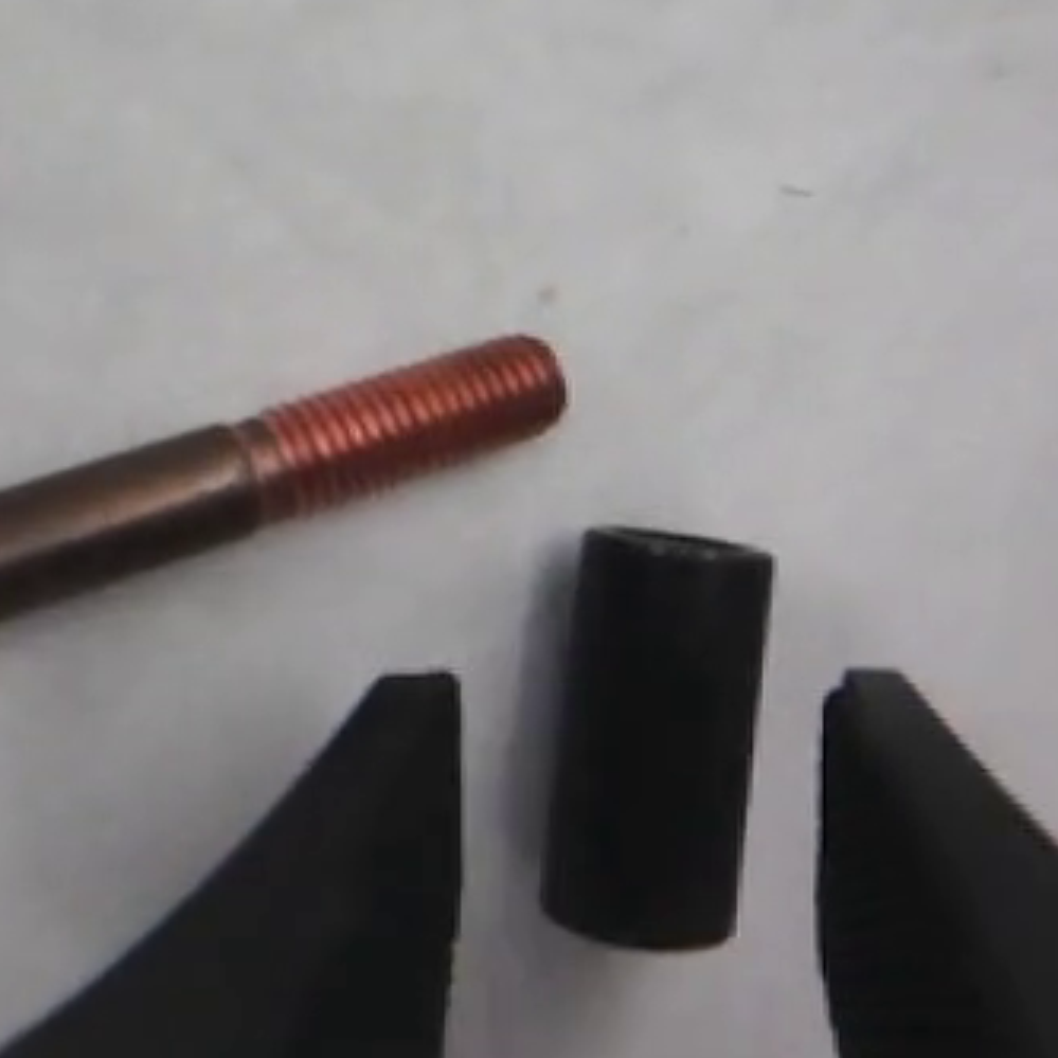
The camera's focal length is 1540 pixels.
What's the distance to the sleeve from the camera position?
Roughly 13.3 centimetres
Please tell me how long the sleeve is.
Roughly 3.5 centimetres
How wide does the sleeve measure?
Roughly 1.7 centimetres
